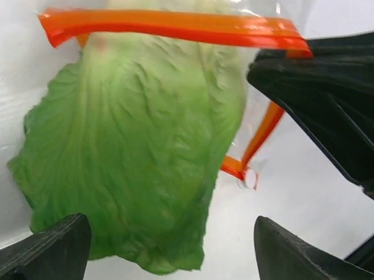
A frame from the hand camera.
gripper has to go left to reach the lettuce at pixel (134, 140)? Yep
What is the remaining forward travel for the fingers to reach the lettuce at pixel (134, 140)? Around 3.4 centimeters
